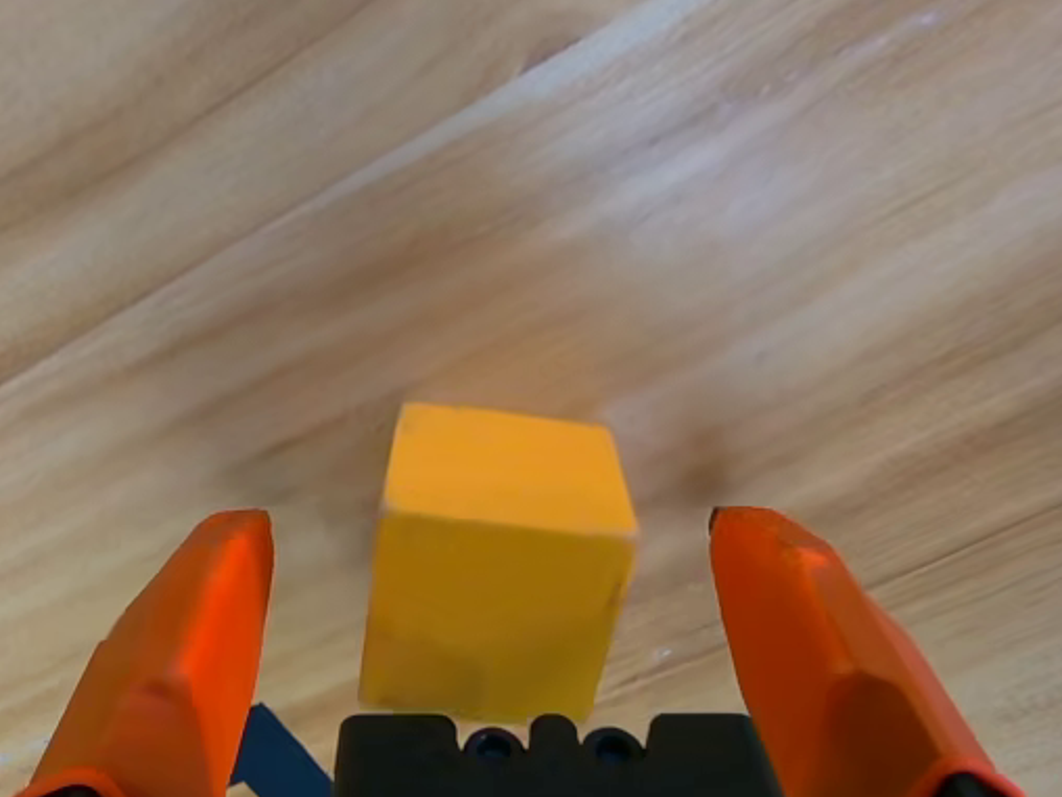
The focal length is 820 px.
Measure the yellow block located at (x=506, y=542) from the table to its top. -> I'd say 1.8 inches.
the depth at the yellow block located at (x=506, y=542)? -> Roughly 4.6 inches from the viewpoint.
